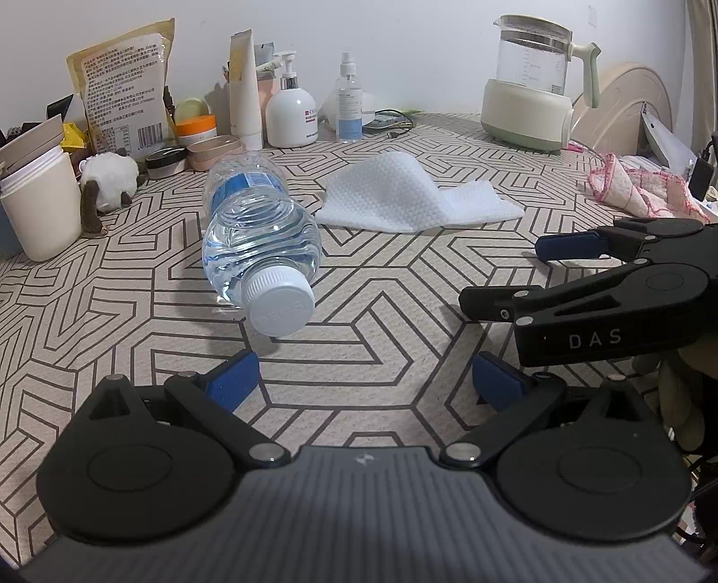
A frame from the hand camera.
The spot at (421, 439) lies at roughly 12.4 centimetres from the camera.
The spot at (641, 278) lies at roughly 10.1 centimetres from the camera.
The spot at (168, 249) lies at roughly 23.5 centimetres from the camera.
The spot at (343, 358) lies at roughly 15.8 centimetres from the camera.
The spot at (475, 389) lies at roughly 14.2 centimetres from the camera.
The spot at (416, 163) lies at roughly 26.5 centimetres from the camera.
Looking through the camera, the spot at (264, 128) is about 44.1 centimetres away.
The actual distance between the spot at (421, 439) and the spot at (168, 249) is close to 22.8 centimetres.
